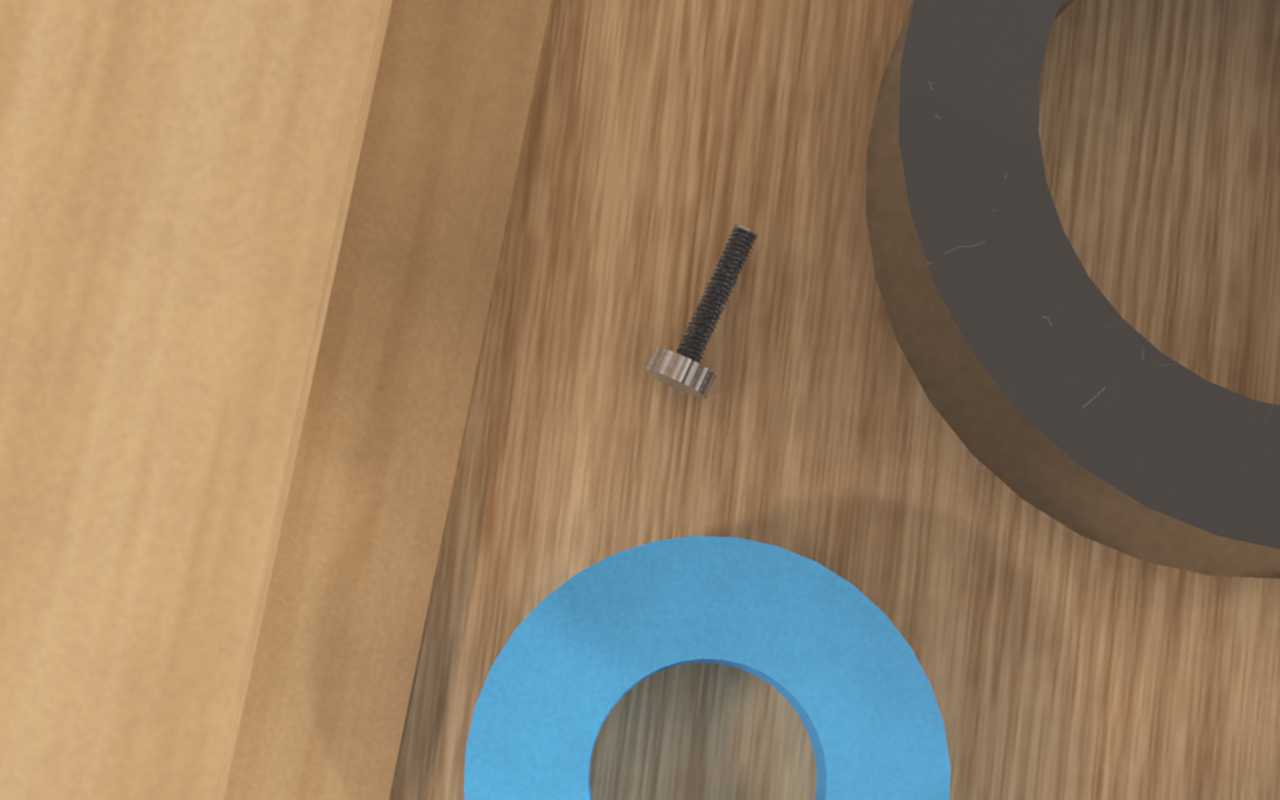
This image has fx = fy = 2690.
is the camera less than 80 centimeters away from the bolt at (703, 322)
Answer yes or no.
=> Yes.
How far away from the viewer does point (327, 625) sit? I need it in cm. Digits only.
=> 37.5
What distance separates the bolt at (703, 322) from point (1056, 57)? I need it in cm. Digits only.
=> 6.6
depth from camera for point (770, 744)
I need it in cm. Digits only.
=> 37.9
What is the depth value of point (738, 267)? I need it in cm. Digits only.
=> 38.1
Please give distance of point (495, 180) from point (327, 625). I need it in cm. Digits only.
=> 6.7
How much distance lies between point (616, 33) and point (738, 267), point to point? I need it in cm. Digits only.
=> 4.0
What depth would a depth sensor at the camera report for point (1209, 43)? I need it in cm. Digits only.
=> 39.2
